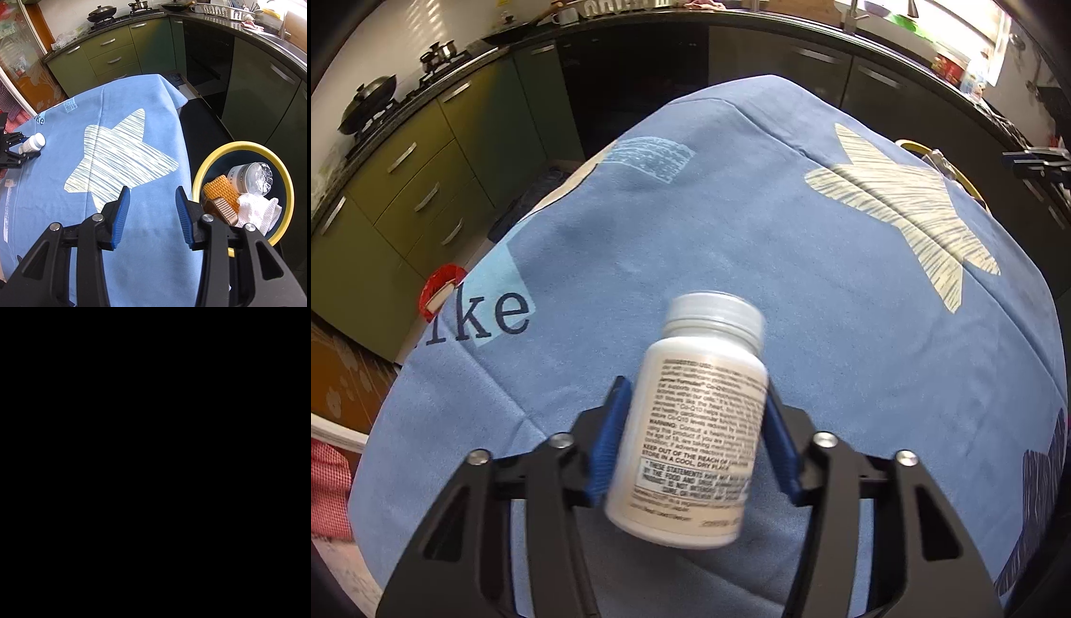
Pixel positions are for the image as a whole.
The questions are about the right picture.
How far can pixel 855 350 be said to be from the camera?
0.134 meters

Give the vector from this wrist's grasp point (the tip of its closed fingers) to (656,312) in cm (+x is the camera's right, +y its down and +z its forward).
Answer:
(-1.5, -3.5, 0.8)

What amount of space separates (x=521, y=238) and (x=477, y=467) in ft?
0.386

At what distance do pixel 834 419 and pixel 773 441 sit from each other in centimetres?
5.1

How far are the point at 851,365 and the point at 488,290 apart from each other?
0.611ft

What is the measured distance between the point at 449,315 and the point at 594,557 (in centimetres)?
13.7

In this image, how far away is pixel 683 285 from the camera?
14.6 centimetres

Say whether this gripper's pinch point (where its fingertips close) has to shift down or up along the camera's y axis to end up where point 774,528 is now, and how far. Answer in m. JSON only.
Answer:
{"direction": "down", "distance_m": 0.058}

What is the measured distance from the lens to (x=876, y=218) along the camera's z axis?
0.581ft

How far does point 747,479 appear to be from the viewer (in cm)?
8.4

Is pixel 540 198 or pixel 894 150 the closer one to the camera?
pixel 894 150

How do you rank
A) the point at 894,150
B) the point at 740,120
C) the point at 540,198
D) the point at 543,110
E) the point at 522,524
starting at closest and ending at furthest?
the point at 522,524, the point at 740,120, the point at 894,150, the point at 543,110, the point at 540,198

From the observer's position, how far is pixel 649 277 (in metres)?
0.146

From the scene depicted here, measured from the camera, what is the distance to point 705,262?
0.500 feet

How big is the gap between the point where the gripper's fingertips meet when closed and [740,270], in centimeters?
6.8

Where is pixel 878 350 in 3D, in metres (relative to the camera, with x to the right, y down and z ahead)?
(0.103, 0.020, 0.133)

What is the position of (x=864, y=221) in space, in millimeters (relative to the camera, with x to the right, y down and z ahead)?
(126, -66, 174)

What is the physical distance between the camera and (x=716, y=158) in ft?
0.601

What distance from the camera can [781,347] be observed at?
0.135 meters

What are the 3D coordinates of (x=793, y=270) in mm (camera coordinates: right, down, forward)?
(59, -24, 154)

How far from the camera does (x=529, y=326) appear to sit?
5.02 inches

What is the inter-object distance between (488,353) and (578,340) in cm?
4.7

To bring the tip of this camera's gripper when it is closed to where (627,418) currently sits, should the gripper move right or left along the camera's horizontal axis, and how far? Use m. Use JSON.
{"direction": "left", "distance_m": 0.020}

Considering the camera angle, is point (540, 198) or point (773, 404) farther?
point (540, 198)

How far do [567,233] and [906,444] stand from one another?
0.211 m

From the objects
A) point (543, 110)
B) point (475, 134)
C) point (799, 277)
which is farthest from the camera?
point (543, 110)

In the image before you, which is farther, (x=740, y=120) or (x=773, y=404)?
(x=740, y=120)
